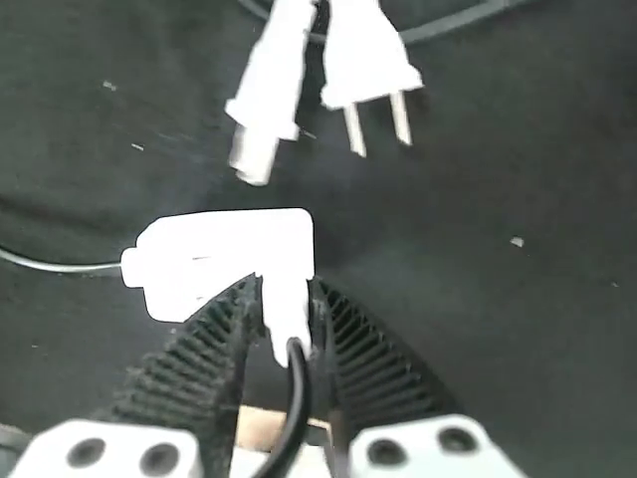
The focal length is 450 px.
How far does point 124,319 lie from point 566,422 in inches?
7.04

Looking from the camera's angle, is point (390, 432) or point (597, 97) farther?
point (597, 97)

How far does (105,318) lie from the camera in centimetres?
16.8

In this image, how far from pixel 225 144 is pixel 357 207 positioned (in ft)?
0.152

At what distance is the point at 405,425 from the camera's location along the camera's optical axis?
0.081 metres

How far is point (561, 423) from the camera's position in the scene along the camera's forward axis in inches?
7.24

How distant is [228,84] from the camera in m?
0.132

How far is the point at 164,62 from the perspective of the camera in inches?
5.11

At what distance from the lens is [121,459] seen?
7.1cm

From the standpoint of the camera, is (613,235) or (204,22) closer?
(204,22)

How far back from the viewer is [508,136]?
0.136 meters

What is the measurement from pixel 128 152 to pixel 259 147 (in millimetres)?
41

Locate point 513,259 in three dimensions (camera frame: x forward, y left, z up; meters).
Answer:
(0.153, -0.068, -0.009)

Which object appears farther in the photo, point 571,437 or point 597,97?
point 571,437

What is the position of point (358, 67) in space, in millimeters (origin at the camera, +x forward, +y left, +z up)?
(119, -12, 43)

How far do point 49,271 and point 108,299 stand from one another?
0.022 meters

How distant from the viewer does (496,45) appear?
0.413ft

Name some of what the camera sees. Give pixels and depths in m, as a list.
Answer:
- white plug (224,259): 0.134 m
